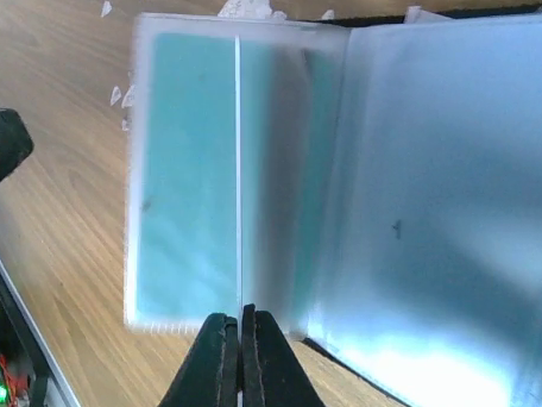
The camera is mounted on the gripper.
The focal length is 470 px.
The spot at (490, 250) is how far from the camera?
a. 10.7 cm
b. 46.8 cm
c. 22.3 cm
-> a.
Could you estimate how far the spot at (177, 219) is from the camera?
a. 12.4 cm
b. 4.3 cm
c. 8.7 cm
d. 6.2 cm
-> a.
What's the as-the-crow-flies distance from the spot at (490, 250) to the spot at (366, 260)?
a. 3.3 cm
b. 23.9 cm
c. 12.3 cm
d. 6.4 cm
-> a.
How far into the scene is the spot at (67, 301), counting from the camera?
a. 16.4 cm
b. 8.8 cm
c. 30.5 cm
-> c.
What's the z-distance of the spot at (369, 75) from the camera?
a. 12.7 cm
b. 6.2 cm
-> a.
